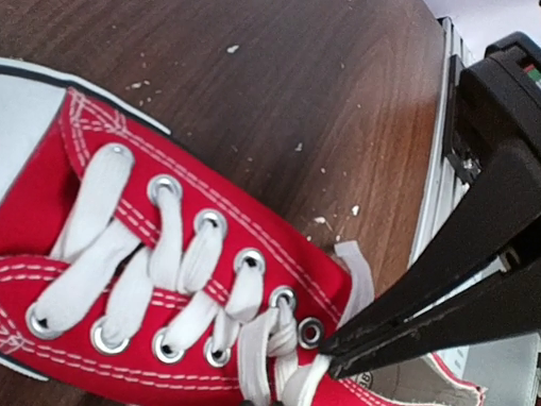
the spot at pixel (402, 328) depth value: 8.2 cm
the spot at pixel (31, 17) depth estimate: 11.5 cm
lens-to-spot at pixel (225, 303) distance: 9.7 cm
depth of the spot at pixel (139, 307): 8.1 cm
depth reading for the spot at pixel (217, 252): 9.5 cm
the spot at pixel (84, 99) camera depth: 9.0 cm
